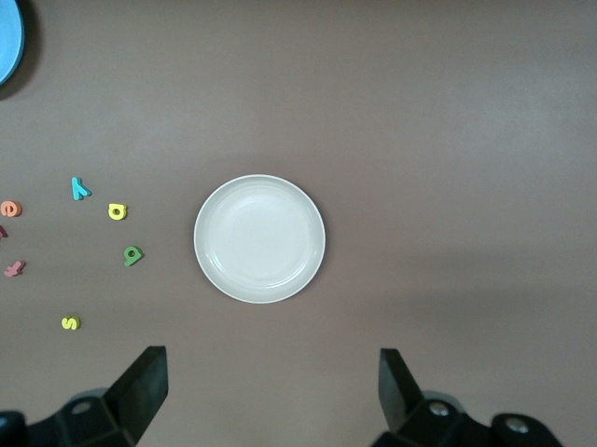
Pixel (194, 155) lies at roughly 55.6 centimetres from the camera.
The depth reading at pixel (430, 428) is 9.6 centimetres.
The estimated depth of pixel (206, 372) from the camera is 60.4 centimetres.
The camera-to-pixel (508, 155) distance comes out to 54.8 centimetres.
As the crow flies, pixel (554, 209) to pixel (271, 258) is 44.8 centimetres.
